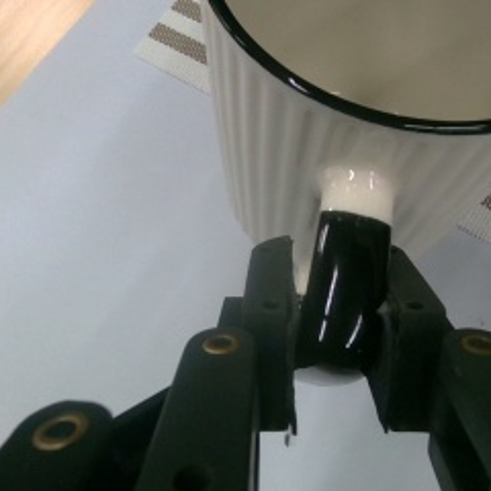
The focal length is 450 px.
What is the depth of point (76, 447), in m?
0.054
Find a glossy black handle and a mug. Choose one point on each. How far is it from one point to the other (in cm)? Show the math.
Glossy black handle: at (344, 295), depth ≈ 7.3 cm
Mug: at (363, 181), depth ≈ 7.3 cm
Offset across the image ≈ 1.9 cm
Depth offset = 7.3 − 7.3 = 0.0 cm
Straight-line distance = √(offset across the image² + depth offset²) = √(1.9² + 0.0²) = 1.9 cm
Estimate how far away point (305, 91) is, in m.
0.062
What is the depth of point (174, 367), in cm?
20.5
